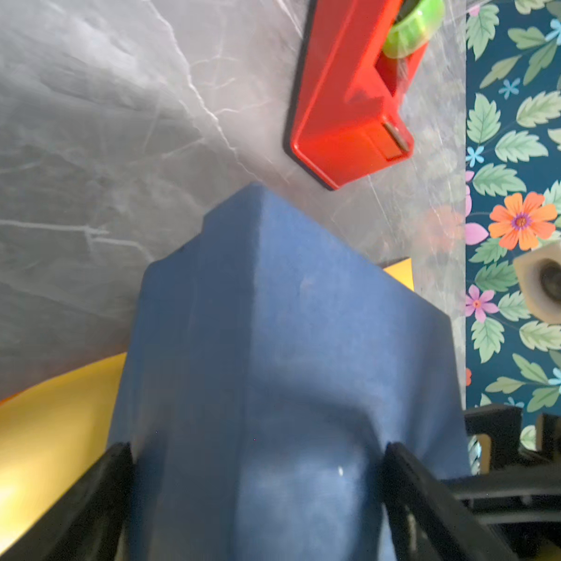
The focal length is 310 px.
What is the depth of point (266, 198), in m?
0.082
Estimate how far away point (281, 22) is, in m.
0.211
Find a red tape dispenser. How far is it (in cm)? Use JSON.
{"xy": [349, 137], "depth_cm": 19.4}
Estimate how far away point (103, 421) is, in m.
0.131
